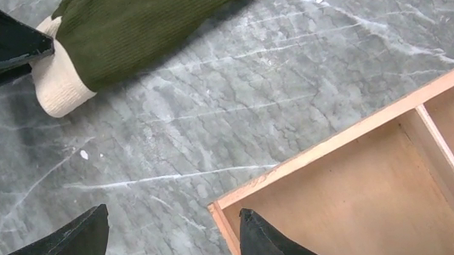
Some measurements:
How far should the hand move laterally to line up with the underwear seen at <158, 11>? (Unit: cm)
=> Left by 1.2 centimetres
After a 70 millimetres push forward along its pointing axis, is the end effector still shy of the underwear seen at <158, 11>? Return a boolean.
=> True
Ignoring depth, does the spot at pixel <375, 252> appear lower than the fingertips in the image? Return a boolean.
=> True
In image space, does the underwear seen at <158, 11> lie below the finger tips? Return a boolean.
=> False
